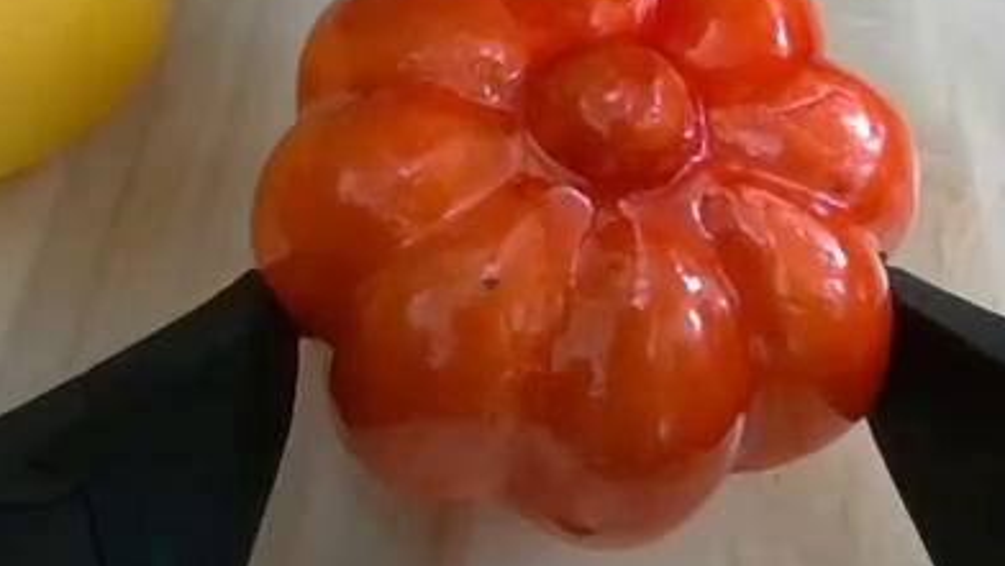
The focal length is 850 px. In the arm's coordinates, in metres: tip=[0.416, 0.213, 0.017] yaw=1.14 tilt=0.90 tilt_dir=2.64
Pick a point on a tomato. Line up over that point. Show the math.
Tomato: at (590, 185)
Where the gripper would land: (600, 316)
Gap right in the picture ≈ -0.006 m
Gap up in the picture ≈ 0.002 m
Picture right, in the arm's axes = (cos(yaw), sin(yaw)) = (cos(1.14), sin(1.14)) = (0.418, 0.909)
Picture up, in the arm's axes = (-sin(yaw), cos(yaw)) = (-0.909, 0.418)
Move = gap right × picture right + gap up × picture up = -0.006 × (0.418, 0.909) + 0.002 × (-0.909, 0.418) = (-0.004, -0.005) m
Goal = tip + move = (0.416, 0.213) + (-0.004, -0.005) = (0.412, 0.208) m
Length of the move = √((-0.004)² + (-0.005)²) = 0.006 m
Lined up before moving (within 0.02 m)? 0.006 < 0.02, so yes
